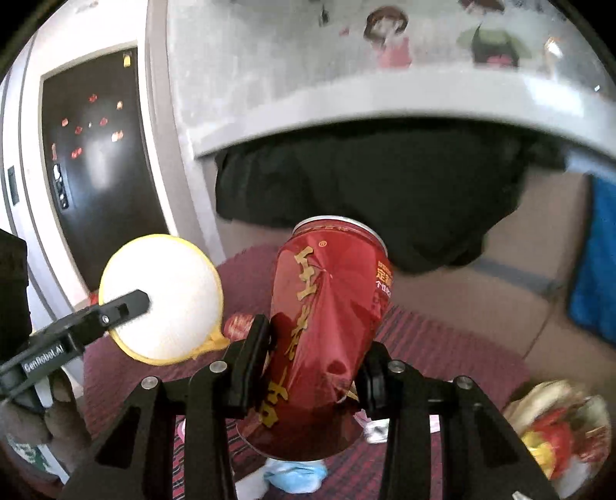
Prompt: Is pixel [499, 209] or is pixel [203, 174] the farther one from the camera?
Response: pixel [203, 174]

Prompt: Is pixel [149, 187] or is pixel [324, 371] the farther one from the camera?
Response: pixel [149, 187]

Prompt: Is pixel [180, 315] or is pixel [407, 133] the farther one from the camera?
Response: pixel [407, 133]

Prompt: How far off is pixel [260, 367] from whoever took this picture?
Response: about 8.4 centimeters

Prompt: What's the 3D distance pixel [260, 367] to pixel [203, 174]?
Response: about 82.4 centimeters

